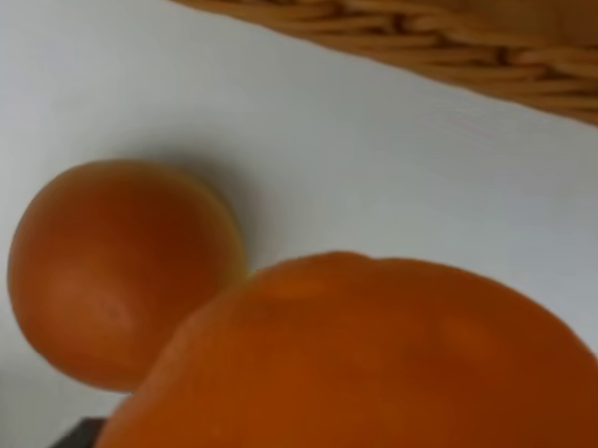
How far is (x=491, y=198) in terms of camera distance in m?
0.250

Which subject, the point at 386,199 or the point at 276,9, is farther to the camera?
the point at 386,199

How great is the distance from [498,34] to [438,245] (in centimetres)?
8.9

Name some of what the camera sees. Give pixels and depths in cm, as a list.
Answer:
- peach-like fruit [120,268]: 20.5 cm

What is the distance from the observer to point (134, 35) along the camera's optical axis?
0.823ft

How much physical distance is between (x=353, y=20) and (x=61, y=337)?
11.0cm

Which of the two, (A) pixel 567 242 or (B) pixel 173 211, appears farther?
(A) pixel 567 242

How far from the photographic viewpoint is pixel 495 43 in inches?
7.08

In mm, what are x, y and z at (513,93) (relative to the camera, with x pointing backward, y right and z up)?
(-181, 50, 30)

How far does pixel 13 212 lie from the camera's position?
261 millimetres

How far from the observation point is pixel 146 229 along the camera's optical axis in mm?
209

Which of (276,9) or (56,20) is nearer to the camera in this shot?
(276,9)

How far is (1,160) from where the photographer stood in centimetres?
25.9

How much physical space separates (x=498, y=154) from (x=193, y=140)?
97 millimetres

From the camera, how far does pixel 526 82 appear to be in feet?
0.593

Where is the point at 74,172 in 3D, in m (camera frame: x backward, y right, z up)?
(-0.224, -0.062, 0.014)

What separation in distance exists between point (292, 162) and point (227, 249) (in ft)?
0.146

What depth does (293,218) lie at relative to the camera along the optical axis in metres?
0.255
